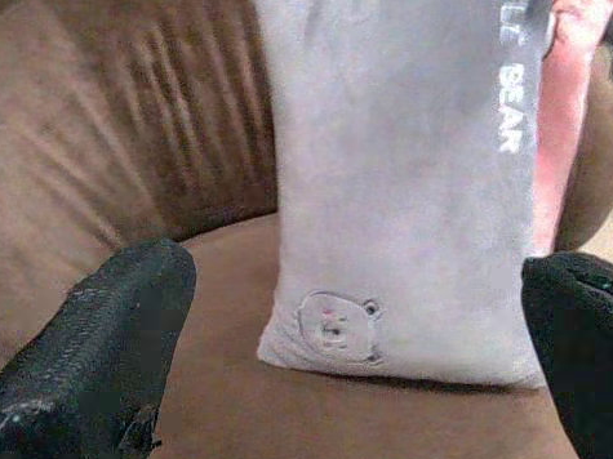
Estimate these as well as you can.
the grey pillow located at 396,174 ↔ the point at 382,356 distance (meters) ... 0.167
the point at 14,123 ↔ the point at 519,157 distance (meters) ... 0.478
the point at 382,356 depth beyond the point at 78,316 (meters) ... 0.407
